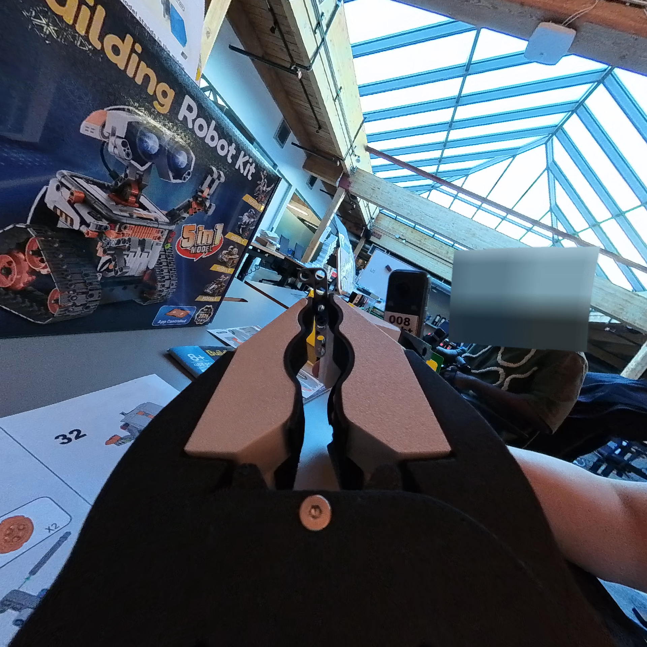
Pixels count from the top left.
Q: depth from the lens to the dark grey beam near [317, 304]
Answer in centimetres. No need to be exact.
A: Roughly 14 cm.
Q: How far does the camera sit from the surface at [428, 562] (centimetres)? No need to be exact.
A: Roughly 4 cm from the viewpoint.
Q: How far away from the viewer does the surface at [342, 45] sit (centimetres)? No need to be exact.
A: Depth: 400 cm.
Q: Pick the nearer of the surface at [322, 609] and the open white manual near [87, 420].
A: That's the surface at [322, 609].
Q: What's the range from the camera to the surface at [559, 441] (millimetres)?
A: That's 1008 mm.
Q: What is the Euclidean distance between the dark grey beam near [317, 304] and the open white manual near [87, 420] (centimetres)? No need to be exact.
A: Just about 16 cm.
